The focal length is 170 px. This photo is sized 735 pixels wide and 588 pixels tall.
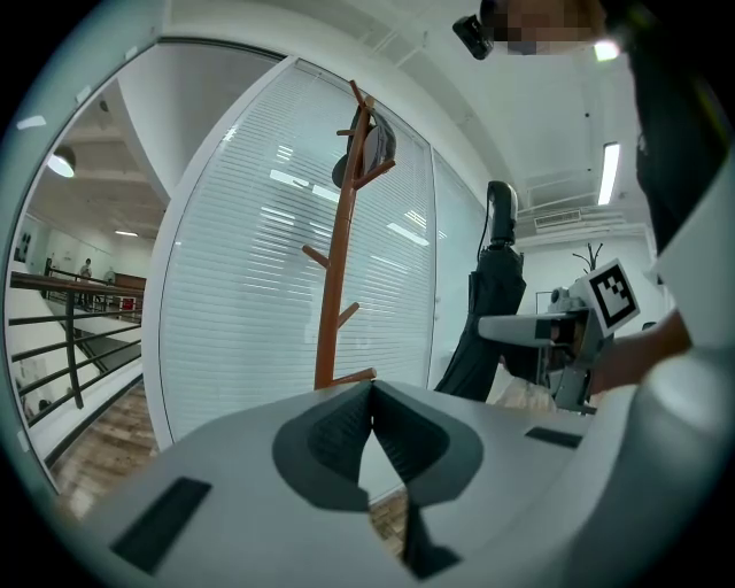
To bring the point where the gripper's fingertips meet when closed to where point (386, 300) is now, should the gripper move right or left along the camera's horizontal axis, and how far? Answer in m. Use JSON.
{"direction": "right", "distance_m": 0.068}

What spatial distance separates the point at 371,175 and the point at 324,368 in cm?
37.5

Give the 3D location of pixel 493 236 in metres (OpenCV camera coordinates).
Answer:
(0.159, -0.073, 0.186)

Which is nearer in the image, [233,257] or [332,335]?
[332,335]

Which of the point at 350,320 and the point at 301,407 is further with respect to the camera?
the point at 350,320

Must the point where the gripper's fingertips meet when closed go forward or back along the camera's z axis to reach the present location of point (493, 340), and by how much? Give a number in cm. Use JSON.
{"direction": "forward", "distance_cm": 5.5}

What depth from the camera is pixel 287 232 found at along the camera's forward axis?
49.0cm

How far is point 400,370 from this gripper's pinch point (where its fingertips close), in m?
0.708

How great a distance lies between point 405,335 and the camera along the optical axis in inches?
30.15

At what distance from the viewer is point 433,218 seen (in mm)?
950

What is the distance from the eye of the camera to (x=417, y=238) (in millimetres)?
852

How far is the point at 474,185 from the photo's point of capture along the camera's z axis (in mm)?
1516

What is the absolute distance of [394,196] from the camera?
30.66 inches

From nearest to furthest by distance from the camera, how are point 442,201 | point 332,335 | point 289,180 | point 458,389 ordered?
point 458,389, point 332,335, point 289,180, point 442,201

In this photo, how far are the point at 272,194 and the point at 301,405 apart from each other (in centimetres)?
59.4

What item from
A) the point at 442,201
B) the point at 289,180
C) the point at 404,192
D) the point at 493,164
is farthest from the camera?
the point at 493,164

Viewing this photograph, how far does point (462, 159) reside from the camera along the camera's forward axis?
139.8 centimetres

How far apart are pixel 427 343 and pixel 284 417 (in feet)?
2.941

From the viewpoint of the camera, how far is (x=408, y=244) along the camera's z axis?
31.77 inches

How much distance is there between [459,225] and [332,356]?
4.309 ft

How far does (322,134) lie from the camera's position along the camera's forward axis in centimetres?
55.5

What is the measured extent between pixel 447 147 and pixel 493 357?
184.5 cm

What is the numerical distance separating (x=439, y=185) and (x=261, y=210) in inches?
44.54

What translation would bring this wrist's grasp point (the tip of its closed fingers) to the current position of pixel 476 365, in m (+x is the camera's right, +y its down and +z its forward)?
(0.116, 0.030, 0.062)

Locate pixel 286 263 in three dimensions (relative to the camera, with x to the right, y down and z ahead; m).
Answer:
(-0.244, -0.091, 0.488)

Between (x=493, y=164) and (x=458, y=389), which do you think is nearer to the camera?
(x=458, y=389)

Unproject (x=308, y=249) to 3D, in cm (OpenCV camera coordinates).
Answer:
(-12.1, -8.9, 33.5)
